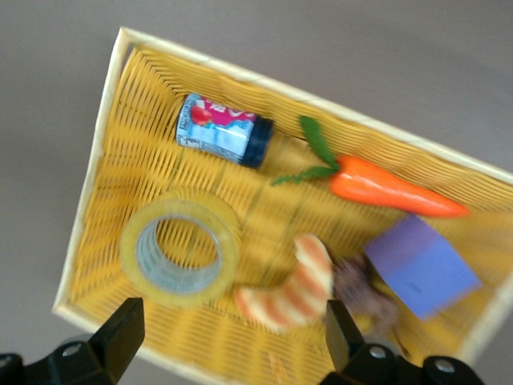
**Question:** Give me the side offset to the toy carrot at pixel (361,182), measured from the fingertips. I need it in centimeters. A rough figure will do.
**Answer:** Approximately 10 cm right.

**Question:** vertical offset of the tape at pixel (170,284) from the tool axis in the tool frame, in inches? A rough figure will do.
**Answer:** For the arm to point straight at the tape at pixel (170,284), its up/down shift in the end effector's frame is 2 in down.

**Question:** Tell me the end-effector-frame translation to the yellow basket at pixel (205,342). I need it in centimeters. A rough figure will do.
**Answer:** The gripper should go 4 cm left, 12 cm down and 16 cm forward.

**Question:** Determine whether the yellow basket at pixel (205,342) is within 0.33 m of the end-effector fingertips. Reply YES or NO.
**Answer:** YES

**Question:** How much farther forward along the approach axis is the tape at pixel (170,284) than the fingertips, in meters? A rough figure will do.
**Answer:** That'd be 0.15 m.

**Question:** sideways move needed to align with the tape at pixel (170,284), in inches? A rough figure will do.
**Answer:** 3 in left.

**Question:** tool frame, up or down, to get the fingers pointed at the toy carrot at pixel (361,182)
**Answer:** For pointing at the toy carrot at pixel (361,182), the required vertical shift in the gripper's own frame is up.

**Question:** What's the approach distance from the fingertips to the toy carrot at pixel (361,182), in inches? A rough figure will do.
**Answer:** Roughly 5 in.

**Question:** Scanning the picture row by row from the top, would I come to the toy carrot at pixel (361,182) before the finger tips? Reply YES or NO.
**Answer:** YES.

